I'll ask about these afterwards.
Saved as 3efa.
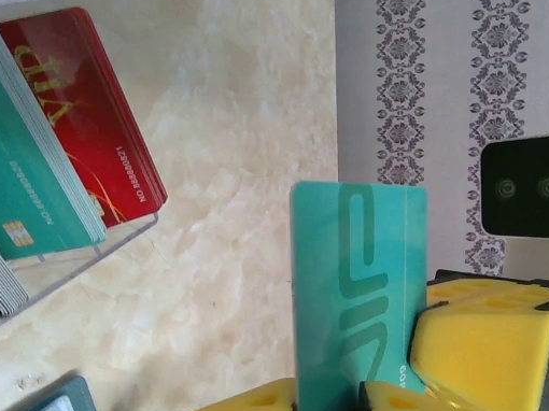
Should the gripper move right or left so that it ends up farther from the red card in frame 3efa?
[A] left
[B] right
B
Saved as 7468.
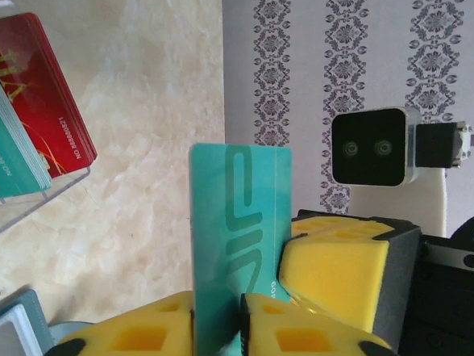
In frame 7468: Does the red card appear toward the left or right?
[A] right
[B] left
B
